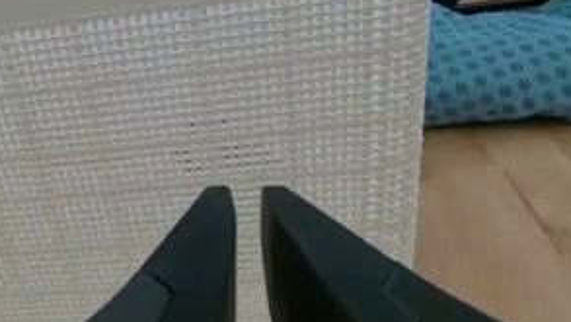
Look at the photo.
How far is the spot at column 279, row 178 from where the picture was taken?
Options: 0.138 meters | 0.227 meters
0.227 meters

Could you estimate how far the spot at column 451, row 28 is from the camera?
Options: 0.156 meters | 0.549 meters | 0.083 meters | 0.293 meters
0.549 meters

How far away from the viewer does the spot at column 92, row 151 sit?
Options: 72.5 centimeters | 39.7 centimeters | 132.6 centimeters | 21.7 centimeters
21.7 centimeters

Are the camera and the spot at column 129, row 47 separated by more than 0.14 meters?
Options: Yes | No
Yes

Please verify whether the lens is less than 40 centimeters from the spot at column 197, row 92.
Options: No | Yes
Yes

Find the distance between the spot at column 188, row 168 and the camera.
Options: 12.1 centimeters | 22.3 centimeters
22.3 centimeters

